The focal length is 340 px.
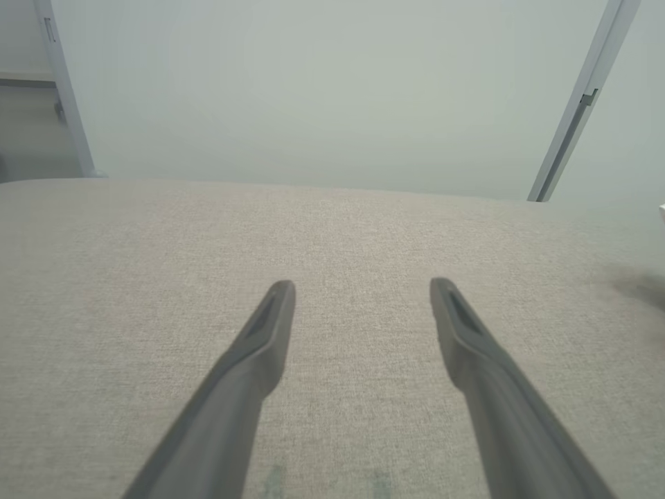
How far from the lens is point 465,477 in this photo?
0.153 meters

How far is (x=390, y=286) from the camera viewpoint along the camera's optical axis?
0.262 metres

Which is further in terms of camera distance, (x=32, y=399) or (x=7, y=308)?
(x=7, y=308)

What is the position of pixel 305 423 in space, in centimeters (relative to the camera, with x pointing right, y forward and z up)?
(-1.4, 17.2, -9.0)

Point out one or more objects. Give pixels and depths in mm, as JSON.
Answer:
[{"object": "slanted metal post", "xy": [580, 104], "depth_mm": 675}]

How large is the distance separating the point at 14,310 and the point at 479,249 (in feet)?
1.165

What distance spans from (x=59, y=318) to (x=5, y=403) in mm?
58

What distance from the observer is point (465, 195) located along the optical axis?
30.37 inches

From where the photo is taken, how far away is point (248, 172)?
730 mm

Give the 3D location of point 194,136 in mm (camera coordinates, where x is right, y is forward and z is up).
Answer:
(-262, 690, 217)

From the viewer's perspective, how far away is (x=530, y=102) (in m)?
0.671

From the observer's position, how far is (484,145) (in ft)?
2.341

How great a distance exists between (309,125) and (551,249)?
1.658ft

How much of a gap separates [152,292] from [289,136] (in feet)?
1.698

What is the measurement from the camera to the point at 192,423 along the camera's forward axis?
63mm

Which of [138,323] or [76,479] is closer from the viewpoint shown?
[76,479]

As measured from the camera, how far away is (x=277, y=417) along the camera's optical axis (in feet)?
0.572

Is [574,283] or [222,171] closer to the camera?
[574,283]
